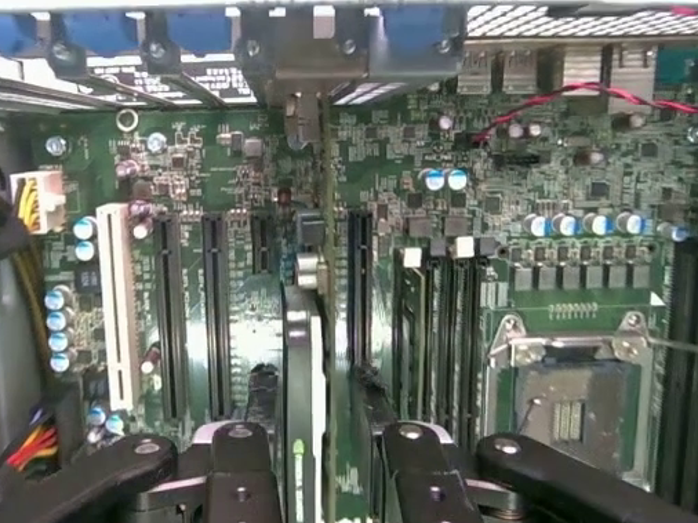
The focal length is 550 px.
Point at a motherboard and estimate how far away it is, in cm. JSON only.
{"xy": [486, 264], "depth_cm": 22.3}
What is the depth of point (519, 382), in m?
0.24
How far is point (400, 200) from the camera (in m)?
0.23
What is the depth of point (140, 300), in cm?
23.3
